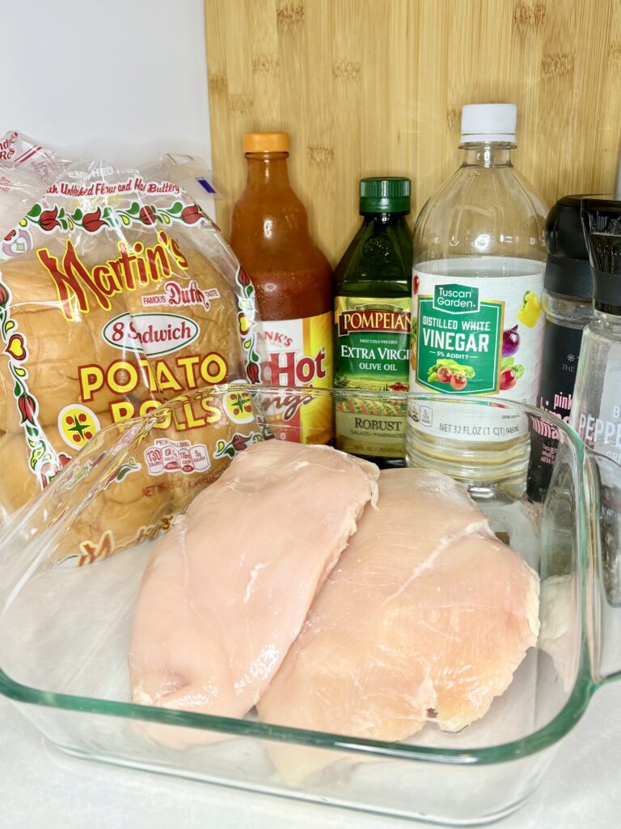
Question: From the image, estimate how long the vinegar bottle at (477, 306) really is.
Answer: approximately 24.6 cm

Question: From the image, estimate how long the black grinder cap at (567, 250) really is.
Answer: approximately 6.2 cm

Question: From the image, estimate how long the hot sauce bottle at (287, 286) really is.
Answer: approximately 21.9 cm

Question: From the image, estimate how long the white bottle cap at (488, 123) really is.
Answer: approximately 3.6 cm

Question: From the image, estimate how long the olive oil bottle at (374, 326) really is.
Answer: approximately 19.7 cm

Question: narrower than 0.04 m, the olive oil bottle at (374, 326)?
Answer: no

